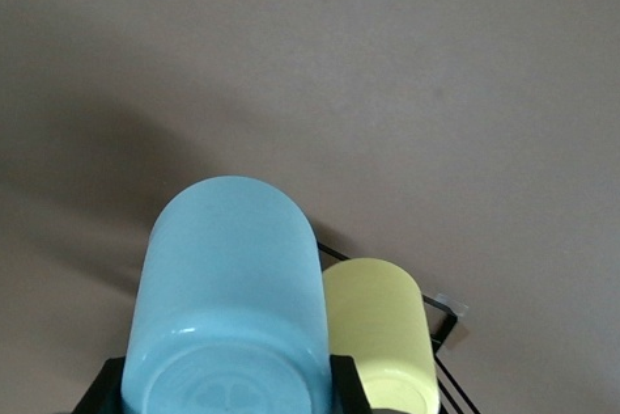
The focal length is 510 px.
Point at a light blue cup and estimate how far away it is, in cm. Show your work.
Location: (228, 375)
Opposite edges: (131, 332), (326, 332)
Apparent span = 326 − 131 = 195 px
Physical span ≈ 5.4 cm
Distance from the camera = focal length × physical span / apparent span = 510 × 5.4 / 195 = 14.1 cm
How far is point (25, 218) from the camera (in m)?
0.370
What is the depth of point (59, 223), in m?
0.373
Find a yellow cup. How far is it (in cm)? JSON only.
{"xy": [373, 299], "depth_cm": 28.7}
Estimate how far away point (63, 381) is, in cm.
40.7
